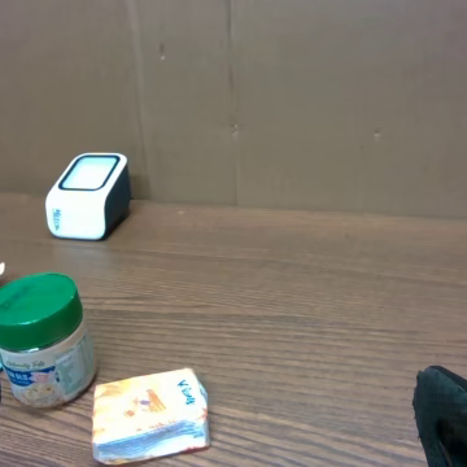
- the white barcode scanner near (90, 195) est. width: 11.4 cm
- physical length of the jar near (38, 326): 10.0 cm
- camera range to the jar near (38, 326): 28.7 cm
